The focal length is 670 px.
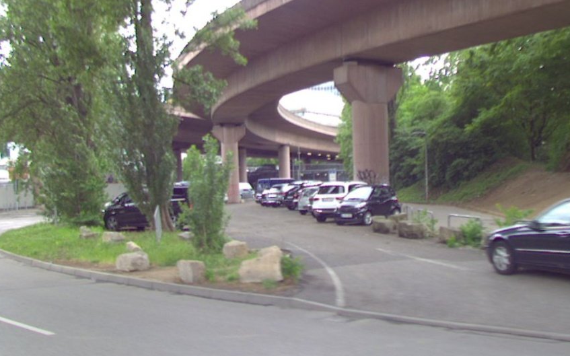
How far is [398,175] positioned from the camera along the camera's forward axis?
5190 cm

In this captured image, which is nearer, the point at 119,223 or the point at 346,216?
the point at 346,216

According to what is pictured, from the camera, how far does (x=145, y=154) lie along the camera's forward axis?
2152 centimetres

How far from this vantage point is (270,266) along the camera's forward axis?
12734 millimetres

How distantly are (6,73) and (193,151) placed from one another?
16719 mm

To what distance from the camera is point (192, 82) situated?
23.6 metres

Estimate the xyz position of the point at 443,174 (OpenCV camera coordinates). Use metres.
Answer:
(10.52, -0.20, 45.31)

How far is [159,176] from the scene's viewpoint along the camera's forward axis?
21654mm

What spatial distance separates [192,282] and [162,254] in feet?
14.8

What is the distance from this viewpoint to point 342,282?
12.1 metres

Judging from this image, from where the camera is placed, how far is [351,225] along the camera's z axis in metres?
27.1

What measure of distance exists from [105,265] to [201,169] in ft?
11.6

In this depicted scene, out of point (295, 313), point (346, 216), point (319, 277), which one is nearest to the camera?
point (295, 313)

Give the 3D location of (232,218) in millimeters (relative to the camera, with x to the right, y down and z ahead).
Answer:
(-1409, 1058, 17861)

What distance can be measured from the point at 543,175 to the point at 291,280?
25006 millimetres

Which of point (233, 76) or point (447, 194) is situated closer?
point (447, 194)

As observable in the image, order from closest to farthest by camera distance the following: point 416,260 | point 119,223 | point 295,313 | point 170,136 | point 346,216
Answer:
point 295,313, point 416,260, point 170,136, point 346,216, point 119,223

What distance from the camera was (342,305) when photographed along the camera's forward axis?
10129mm

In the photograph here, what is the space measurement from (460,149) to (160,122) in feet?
88.6

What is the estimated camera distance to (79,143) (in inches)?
1138

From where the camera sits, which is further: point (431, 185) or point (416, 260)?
point (431, 185)

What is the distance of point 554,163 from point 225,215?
23125 mm

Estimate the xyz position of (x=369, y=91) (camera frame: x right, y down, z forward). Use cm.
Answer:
(467, -470, 3794)
